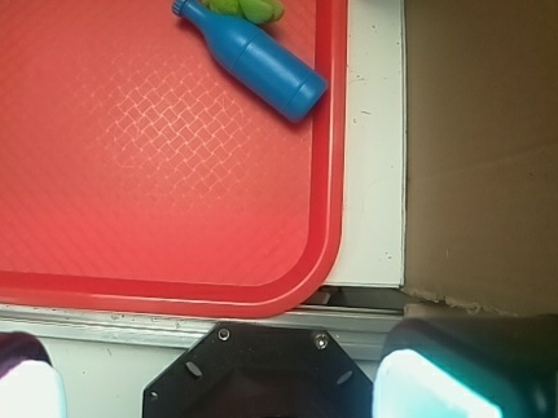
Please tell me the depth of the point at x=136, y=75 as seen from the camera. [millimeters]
280 millimeters.

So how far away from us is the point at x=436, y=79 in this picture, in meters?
0.278 meters.

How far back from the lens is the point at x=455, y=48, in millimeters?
259 millimeters.

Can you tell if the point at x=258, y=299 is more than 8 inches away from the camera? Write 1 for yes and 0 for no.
1

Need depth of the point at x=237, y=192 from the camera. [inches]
11.3 inches.

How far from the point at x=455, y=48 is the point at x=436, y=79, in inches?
0.9 inches.

